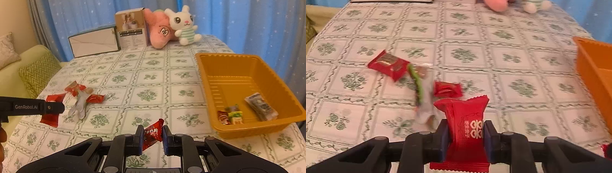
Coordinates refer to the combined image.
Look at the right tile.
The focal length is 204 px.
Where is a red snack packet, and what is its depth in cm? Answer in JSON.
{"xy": [466, 129], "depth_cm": 13.8}
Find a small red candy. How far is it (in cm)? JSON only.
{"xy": [446, 89], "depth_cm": 31.0}
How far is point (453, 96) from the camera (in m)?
0.313
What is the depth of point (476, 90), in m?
0.339
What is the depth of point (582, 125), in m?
0.304
